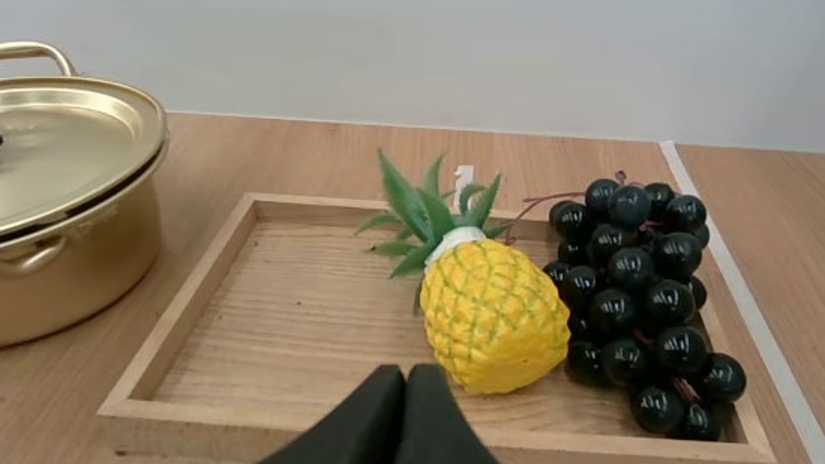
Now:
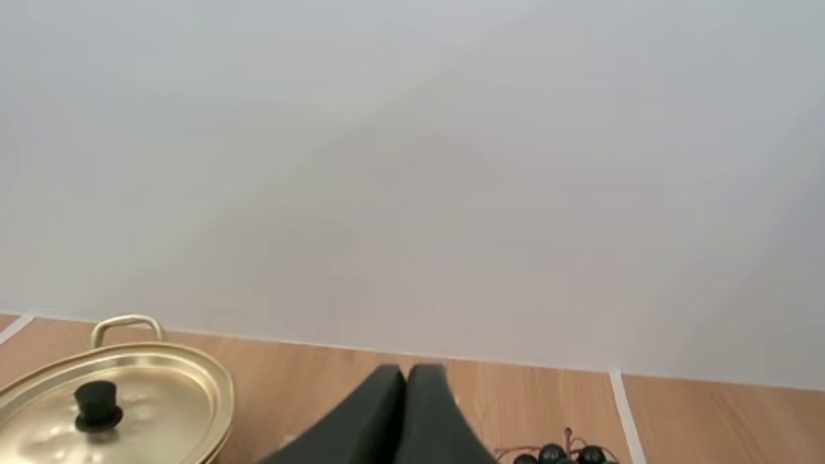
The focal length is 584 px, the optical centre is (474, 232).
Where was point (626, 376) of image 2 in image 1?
[680, 145]
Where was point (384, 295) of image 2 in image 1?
[371, 41]
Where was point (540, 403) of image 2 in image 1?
[575, 170]
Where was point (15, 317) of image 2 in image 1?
out of view
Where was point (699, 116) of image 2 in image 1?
out of view
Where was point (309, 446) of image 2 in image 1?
on the gripper
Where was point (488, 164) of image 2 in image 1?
out of view
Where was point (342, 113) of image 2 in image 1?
out of view
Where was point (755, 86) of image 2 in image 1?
out of view
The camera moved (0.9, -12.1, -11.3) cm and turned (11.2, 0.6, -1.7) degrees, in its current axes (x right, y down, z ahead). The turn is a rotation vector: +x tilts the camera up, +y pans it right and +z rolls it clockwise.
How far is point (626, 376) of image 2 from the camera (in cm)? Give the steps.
Same point in image 1: (680, 145)
Lens distortion: small
Corrected for the turn = (680, 145) rotated by (-11.2, -0.6, 1.7) degrees = (672, 266)
Parallax in y = 266 - 376 = -110 px
Pixels from centre = 266 - 232 = 34 px
Depth = (focal length * move down - pixels from centre * move ahead) / parallax = (584 * (-12.1) - 34 * (-11.3)) / (-110) = (-7066.4 - (-384.2)) / (-110) = -6682.2 / (-110) = 60.7 cm
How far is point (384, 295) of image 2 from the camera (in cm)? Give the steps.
Same point in image 1: (371, 41)
Lens distortion: small
Corrected for the turn = (371, 41) rotated by (-11.2, -0.6, 1.7) degrees = (373, 158)
Parallax in y = 158 - 295 = -137 px
Pixels from centre = 158 - 232 = -74 px
Depth = (focal length * move down - pixels from centre * move ahead) / parallax = (584 * (-12.1) - (-74) * (-11.3)) / (-137) = (-7066.4 - 836.2) / (-137) = -7902.6 / (-137) = 57.7 cm
